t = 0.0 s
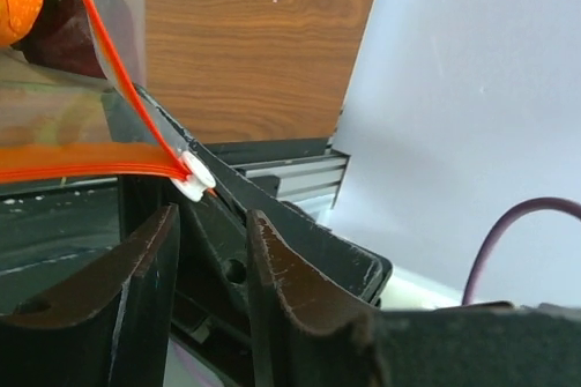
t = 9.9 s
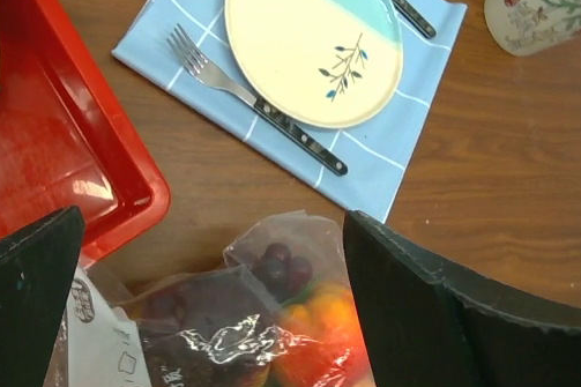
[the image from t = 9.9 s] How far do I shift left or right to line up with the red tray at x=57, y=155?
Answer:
5.2 in to the left
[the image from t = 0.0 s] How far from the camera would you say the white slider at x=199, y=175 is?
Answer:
6.6 in
